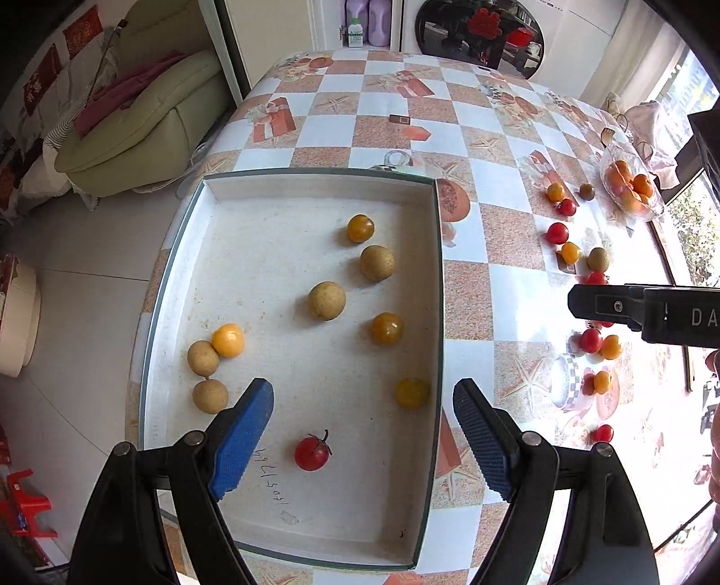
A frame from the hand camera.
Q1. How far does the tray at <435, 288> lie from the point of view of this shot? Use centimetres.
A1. I'd say 18.7 cm.

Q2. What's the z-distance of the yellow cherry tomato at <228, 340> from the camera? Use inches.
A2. I'd say 7.0 in.

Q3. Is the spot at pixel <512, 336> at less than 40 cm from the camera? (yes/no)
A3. yes

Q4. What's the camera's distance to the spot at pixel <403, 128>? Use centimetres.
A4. Roughly 27.4 cm.

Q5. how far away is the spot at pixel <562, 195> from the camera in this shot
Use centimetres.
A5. Close to 22.7 cm.

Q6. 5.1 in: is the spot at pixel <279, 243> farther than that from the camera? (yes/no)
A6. yes

